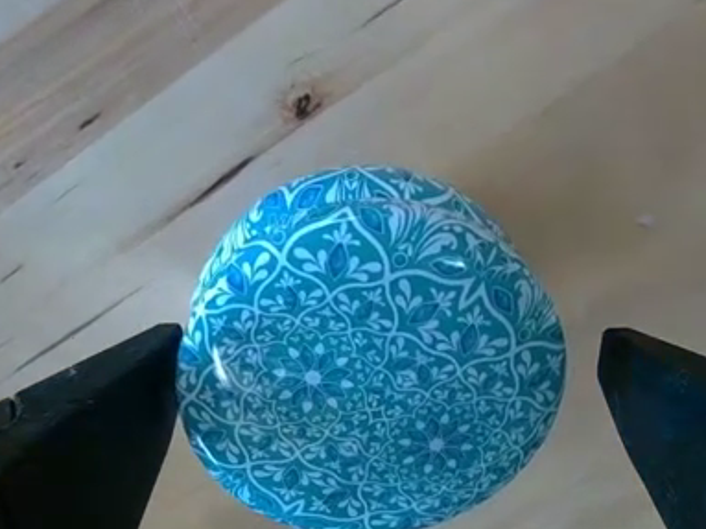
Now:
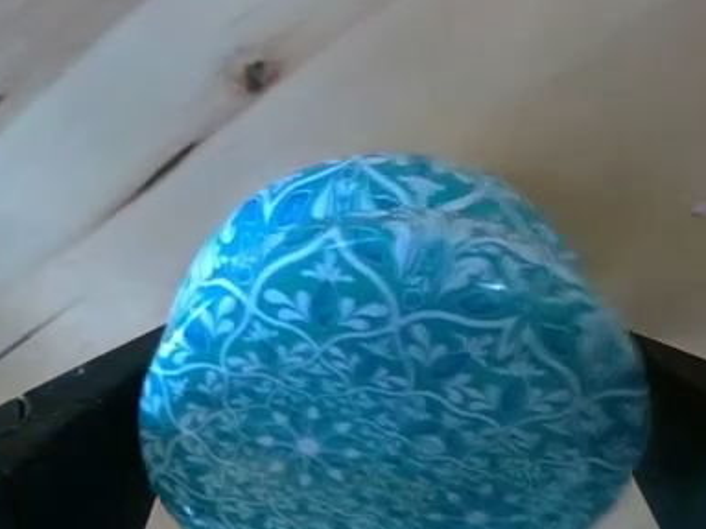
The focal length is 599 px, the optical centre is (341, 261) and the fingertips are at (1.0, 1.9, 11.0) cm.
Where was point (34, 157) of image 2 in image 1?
[117, 165]
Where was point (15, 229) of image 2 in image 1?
[91, 225]
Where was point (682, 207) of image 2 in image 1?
[628, 220]
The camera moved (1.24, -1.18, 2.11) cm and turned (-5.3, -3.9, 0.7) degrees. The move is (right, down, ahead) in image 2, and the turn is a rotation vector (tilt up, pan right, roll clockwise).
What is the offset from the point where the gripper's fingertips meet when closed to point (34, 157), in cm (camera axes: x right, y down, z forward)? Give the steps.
In image 1: (117, 165)
Lens distortion: small
Corrected for the turn = (117, 165) rotated by (5.3, 3.9, -0.7) degrees = (157, 113)
Disparity in x = 157 - 34 = 123 px
Pixels from centre = 157 - 341 = -184 px
Depth = (focal length · move right - pixels from centre · move ahead) / disparity = (599 · 1.24 - (-184) · 2.11) / 123 = (742.76 - (-388.24)) / 123 = 1131 / 123 = 9.2 cm
Right of the camera = (x - centre x) · depth / focal length = (34 - 341) · 9.2 / 599 = -4.7 cm
Down from the camera = (y - centre y) · depth / focal length = (157 - 261) · 9.2 / 599 = -1.6 cm
From the fingertips = (right, down, depth) - fingertips = (-4.7, -1.6, 9.2) - (1.0, 1.9, 11.0) = (-5.7, -3.5, -1.8) cm
If I closed now, would that point be between the fingertips? no
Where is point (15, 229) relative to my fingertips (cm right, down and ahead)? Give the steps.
In image 1: (91, 225)
Lens distortion: small
Corrected for the turn = (91, 225) rotated by (5.3, 3.9, -0.7) degrees = (135, 173)
Disparity in x = 135 - 15 = 120 px
Pixels from centre = 135 - 341 = -206 px
Depth = (focal length · move right - pixels from centre · move ahead) / disparity = (599 · 1.24 - (-206) · 2.11) / 120 = (742.76 - (-434.66)) / 120 = 1177.42 / 120 = 9.8 cm
Right of the camera = (x - centre x) · depth / focal length = (15 - 341) · 9.8 / 599 = -5.3 cm
Down from the camera = (y - centre y) · depth / focal length = (229 - 261) · 9.8 / 599 = -0.5 cm
From the fingertips = (right, down, depth) - fingertips = (-5.3, -0.5, 9.8) - (1.0, 1.9, 11.0) = (-6.3, -2.4, -1.2) cm
If I closed now, would that point be between the fingertips? no
